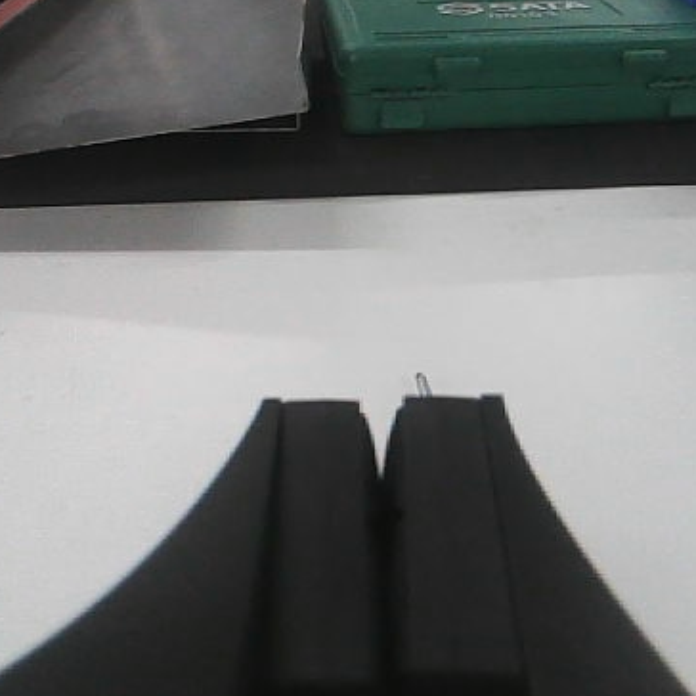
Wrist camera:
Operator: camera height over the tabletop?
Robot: It's 29.5 cm up.
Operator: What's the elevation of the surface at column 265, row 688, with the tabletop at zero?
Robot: It's 23.2 cm up.
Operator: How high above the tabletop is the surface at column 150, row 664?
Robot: It's 23.5 cm up.
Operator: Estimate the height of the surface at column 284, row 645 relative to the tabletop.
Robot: It's 23.0 cm up.
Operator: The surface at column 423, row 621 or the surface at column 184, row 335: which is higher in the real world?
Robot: It's the surface at column 423, row 621.
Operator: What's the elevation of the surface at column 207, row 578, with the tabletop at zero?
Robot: Its height is 23.2 cm.
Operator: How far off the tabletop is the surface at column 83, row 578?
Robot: It's 0.0 cm up.
